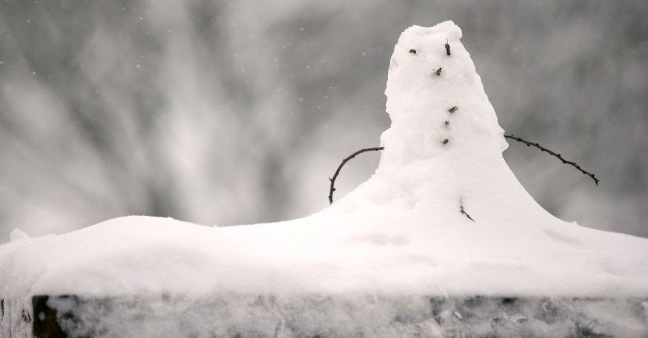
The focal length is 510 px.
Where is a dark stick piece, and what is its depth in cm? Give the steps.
Pixel: (554, 155)
Opposite edges: (504, 135), (599, 180)
Apparent size = sqrt((599 - 504)^2 + (180 - 135)^2) = 105 px
True size: about 11.0 cm
Distance from the camera = focal length * true size / apparent size = 510 * 11.0 / 105 = 53.4 cm
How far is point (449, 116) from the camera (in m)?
0.516
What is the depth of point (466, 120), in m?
0.513
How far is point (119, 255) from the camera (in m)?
0.343
